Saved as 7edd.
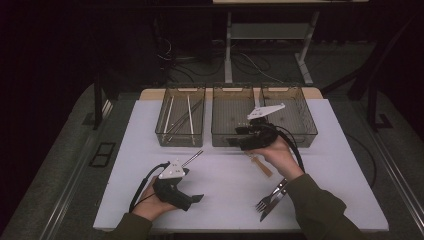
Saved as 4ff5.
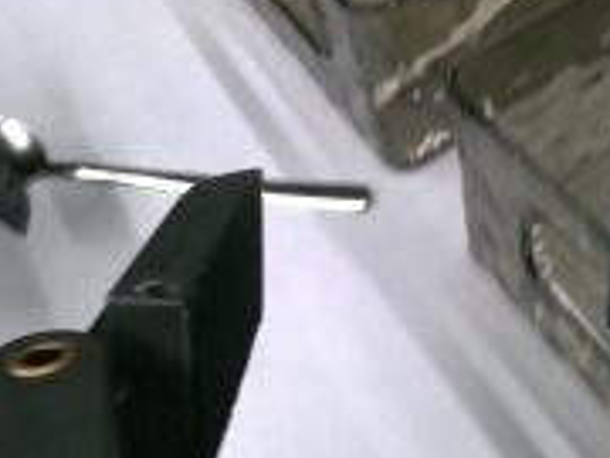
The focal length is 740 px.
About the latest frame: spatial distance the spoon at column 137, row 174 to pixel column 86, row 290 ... 4.9 centimeters
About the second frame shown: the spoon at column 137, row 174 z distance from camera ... 28.8 centimeters
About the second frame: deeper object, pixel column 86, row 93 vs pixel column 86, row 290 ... pixel column 86, row 93
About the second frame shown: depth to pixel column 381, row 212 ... 25.2 centimeters
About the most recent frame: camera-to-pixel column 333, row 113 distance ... 28.3 centimeters
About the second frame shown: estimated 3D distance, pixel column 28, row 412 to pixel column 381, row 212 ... 19.7 centimeters
